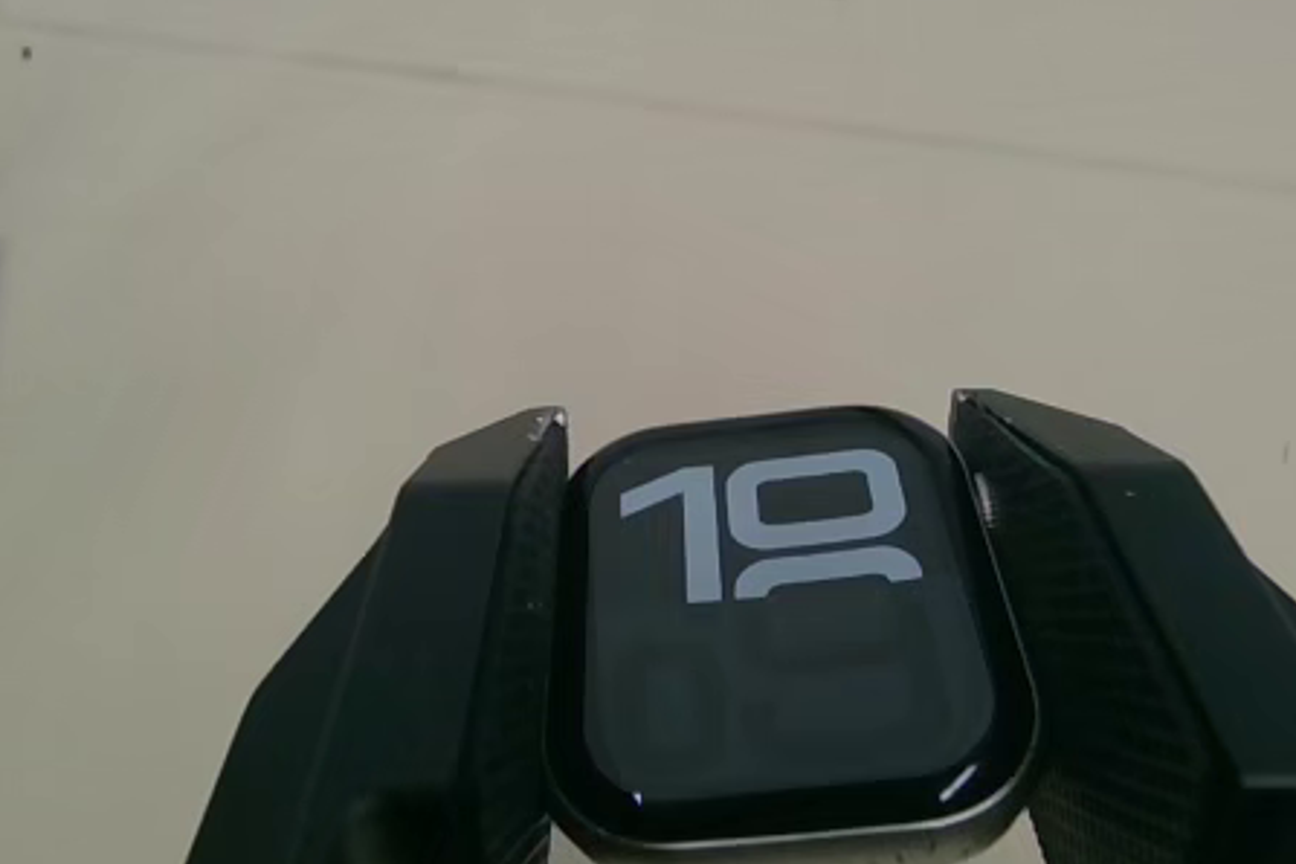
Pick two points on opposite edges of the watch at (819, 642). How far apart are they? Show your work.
Actual size ≈ 3.3 cm
Edge pixels: (553, 662), (1013, 629)
Size in the image = √((1013 − 553)² + (662 − 629)²) = 461 px
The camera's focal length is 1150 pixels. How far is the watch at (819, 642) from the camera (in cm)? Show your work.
Distance from the camera = focal length × actual size ÷ size in the image = 1150 × 3.3 ÷ 461 = 8.2 cm
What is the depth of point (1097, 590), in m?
0.071
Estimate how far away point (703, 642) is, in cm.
8.2
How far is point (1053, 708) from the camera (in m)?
0.077
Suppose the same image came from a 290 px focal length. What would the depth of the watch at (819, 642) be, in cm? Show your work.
Distance from the camera = focal length × actual size ÷ size in the image = 290 × 3.3 ÷ 461 = 2.1 cm
